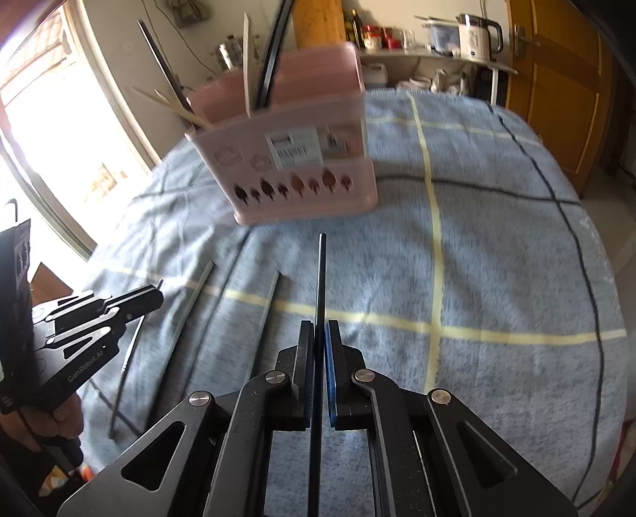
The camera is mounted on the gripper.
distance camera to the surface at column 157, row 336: 19 cm.
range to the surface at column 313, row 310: 17 cm.
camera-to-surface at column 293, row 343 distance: 16 cm.
